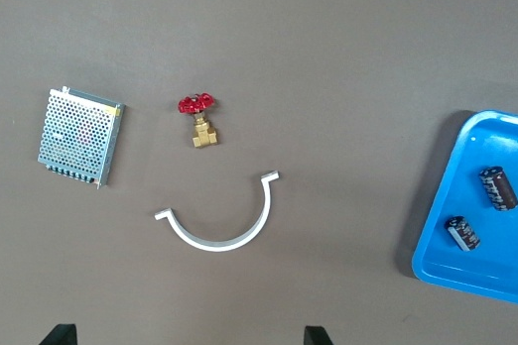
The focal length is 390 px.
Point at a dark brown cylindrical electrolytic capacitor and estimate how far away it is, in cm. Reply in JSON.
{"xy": [501, 194], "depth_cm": 54.6}
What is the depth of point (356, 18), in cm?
53.3
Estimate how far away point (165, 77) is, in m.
0.568
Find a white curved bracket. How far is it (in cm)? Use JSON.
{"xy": [241, 241], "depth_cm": 59.4}
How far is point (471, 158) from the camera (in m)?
0.564
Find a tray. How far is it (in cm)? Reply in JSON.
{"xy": [492, 271], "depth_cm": 60.1}
